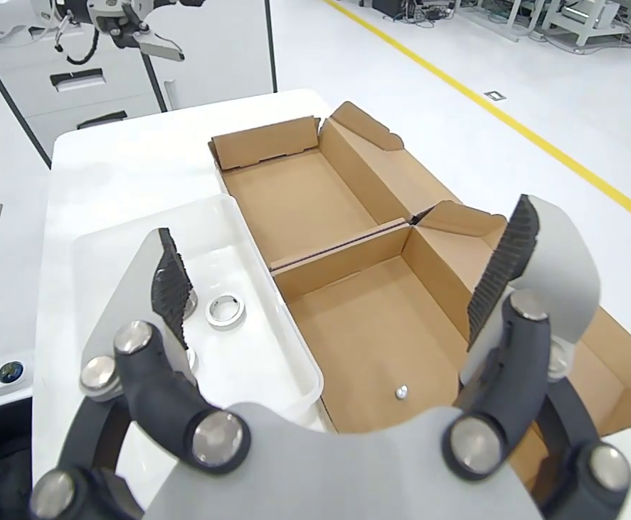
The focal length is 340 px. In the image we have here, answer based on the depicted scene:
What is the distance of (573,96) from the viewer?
2.160 metres

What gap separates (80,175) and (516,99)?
8.321 ft

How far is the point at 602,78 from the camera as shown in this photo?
2.355 metres

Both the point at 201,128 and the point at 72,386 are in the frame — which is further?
the point at 201,128

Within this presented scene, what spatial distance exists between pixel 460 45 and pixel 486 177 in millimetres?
1852

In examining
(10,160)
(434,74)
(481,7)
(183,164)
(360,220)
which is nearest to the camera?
(360,220)

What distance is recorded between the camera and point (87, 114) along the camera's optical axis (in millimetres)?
1032

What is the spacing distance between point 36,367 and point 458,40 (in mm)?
3511

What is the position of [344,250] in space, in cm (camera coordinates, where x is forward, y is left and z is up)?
(46.6, -3.4, 1.2)

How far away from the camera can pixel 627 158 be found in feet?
5.646

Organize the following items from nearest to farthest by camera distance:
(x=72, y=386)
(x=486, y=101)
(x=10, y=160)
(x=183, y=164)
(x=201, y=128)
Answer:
(x=72, y=386) → (x=183, y=164) → (x=201, y=128) → (x=10, y=160) → (x=486, y=101)

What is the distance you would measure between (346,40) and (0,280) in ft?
9.071

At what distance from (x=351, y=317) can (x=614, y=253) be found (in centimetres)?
153.2

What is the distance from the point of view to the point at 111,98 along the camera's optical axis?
1019 mm

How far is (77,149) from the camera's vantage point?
0.713m

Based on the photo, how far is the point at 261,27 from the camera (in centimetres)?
96.9

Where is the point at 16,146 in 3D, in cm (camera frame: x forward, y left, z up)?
(188.5, 162.3, 60.7)

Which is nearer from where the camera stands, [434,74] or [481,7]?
[434,74]

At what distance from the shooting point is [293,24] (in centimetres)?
298.2

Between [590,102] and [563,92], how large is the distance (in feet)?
0.662

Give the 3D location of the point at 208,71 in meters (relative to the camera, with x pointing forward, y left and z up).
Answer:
(1.032, 0.345, 0.585)

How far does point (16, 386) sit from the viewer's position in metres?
0.743

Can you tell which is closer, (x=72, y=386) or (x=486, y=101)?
(x=72, y=386)
